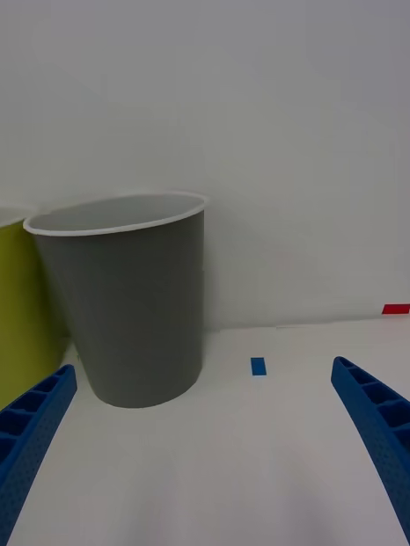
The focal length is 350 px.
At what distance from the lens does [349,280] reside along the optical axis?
550mm

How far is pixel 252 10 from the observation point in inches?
16.25

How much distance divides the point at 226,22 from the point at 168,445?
49.6cm

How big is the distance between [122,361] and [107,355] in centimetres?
1.8

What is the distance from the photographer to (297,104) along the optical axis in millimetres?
450

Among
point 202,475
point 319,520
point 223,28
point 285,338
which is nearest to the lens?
point 319,520

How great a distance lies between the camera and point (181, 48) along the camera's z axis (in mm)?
428

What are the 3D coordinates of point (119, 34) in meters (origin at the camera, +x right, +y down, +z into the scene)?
(-0.106, -0.296, 0.424)

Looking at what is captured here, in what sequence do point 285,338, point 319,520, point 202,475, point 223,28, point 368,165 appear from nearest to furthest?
point 319,520 < point 202,475 < point 223,28 < point 368,165 < point 285,338

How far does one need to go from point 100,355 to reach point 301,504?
0.245 m

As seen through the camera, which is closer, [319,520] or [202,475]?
[319,520]

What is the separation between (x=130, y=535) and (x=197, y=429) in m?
0.122

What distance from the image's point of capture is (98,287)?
33.9 cm

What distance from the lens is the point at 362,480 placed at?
31.4 centimetres

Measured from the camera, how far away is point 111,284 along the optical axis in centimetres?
33.8

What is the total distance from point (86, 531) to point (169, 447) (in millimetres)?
103

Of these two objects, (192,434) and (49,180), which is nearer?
(192,434)

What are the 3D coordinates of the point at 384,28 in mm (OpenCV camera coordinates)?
(217, -297, 416)

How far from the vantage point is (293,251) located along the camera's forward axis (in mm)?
533

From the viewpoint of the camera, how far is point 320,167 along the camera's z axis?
1.578 ft

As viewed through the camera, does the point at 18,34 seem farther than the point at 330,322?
No

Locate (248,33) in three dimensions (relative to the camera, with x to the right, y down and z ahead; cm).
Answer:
(5.4, -29.5, 42.1)

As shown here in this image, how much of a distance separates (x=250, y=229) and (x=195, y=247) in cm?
16.5
